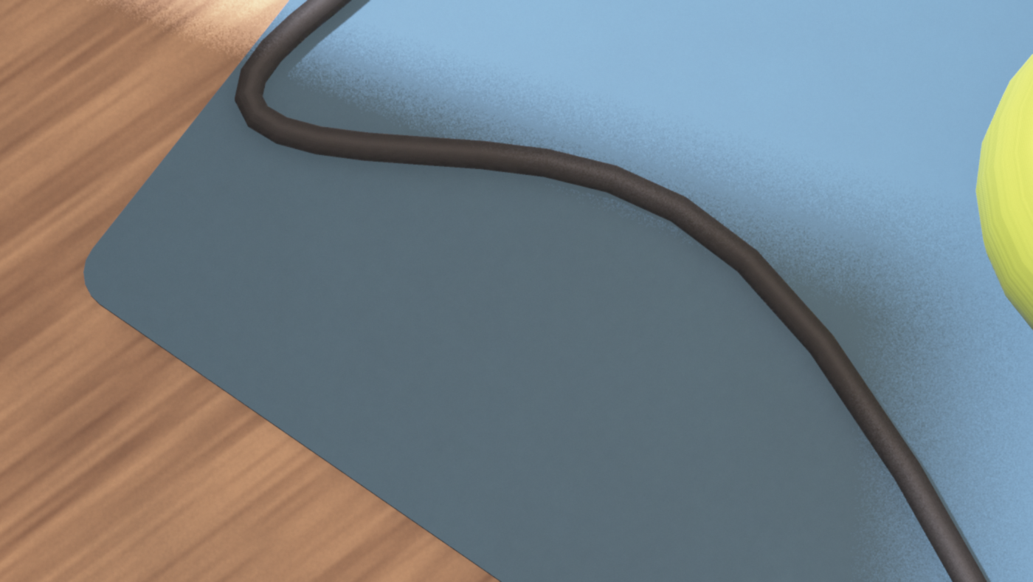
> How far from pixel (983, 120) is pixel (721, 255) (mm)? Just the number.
66
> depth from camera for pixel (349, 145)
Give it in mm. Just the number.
556
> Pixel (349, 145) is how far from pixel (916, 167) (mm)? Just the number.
122
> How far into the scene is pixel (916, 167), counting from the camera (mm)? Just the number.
562
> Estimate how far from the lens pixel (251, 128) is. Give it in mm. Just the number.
560
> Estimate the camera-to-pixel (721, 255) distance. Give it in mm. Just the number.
551
